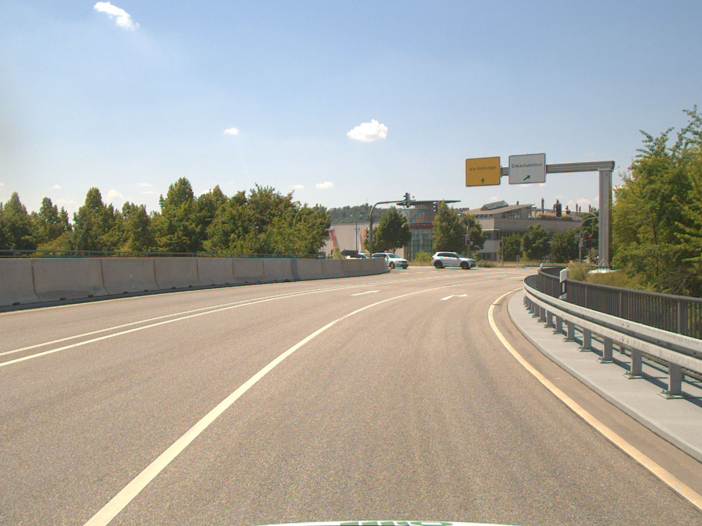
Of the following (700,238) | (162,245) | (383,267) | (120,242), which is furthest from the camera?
(120,242)

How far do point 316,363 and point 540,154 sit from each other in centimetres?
4312

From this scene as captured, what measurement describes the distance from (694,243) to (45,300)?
2955cm

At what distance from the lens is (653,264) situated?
39.8 m

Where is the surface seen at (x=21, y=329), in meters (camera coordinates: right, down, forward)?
(-6.47, 1.24, 13.98)

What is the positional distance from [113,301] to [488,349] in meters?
12.9

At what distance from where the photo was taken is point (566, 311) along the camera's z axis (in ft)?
43.6

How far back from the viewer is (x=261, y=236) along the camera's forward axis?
56.6 meters

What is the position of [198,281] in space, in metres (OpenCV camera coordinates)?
(-6.20, 0.72, 28.97)

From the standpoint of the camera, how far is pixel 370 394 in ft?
27.0

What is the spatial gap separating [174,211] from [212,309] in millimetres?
51945

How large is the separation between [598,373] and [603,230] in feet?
136

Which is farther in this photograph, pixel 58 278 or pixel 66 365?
pixel 58 278

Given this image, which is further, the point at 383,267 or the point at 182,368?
the point at 383,267

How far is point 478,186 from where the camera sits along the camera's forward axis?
5284 centimetres

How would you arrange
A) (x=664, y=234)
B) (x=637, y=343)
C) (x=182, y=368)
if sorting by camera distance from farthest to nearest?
(x=664, y=234) → (x=182, y=368) → (x=637, y=343)

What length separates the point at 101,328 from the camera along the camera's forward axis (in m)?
14.6

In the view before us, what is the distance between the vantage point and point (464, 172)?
182 ft

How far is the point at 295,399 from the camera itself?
25.3ft

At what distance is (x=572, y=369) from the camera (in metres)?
10.1

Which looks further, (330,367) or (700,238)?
(700,238)

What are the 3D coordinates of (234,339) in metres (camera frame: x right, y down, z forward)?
(-2.17, 1.35, 13.14)

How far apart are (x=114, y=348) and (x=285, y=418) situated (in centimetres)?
569
